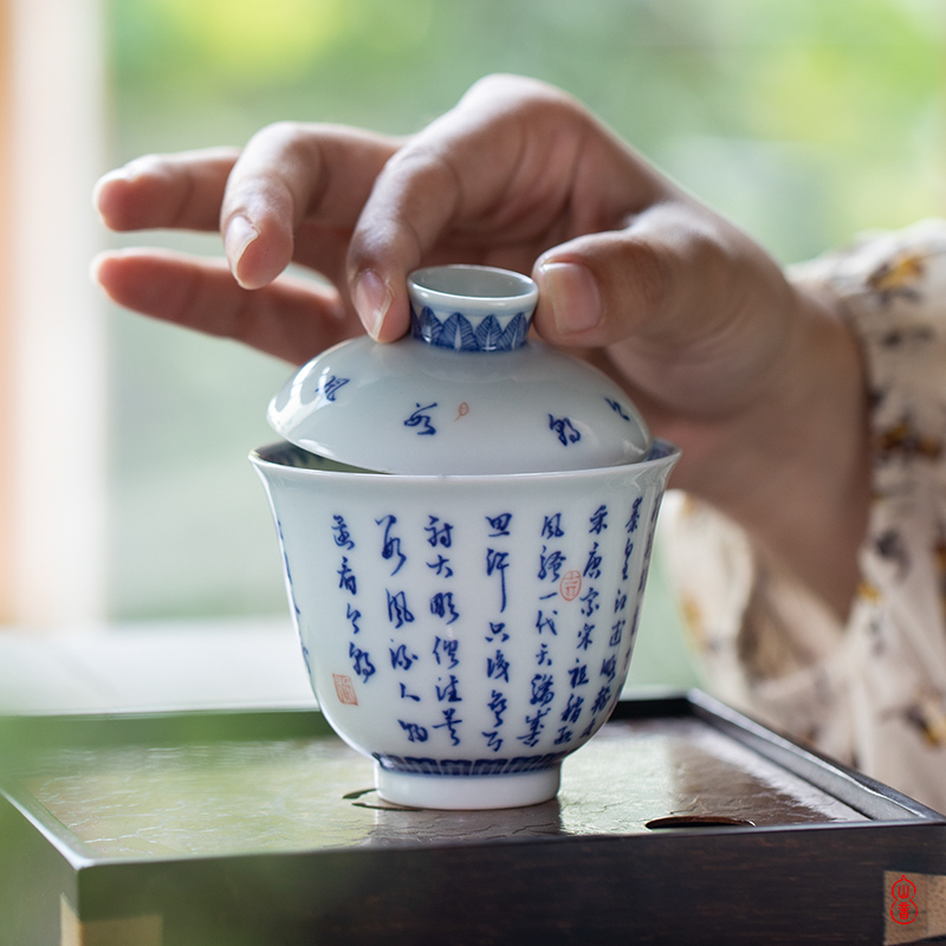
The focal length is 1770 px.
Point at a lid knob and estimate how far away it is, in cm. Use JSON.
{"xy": [471, 308], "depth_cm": 37.1}
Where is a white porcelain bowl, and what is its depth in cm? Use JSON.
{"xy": [464, 615], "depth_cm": 36.3}
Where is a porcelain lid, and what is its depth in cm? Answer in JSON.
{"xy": [460, 390], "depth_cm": 36.3}
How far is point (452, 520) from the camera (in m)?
0.36
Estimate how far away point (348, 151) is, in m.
0.48
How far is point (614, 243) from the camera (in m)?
0.41
